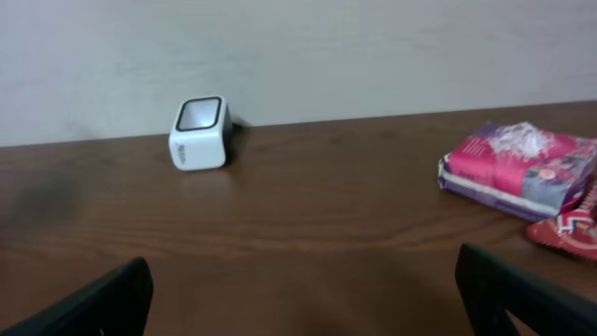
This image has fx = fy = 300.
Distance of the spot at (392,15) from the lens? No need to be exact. The spot at (392,15) sits about 0.51 meters away.
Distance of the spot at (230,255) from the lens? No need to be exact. The spot at (230,255) sits about 0.33 meters away.
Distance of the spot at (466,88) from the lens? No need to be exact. The spot at (466,88) sits about 0.56 meters away.
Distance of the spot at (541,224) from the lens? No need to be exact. The spot at (541,224) sits about 0.28 meters away.
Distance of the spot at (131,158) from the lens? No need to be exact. The spot at (131,158) sits about 0.57 meters away.
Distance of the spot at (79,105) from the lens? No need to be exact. The spot at (79,105) sits about 0.64 meters away.
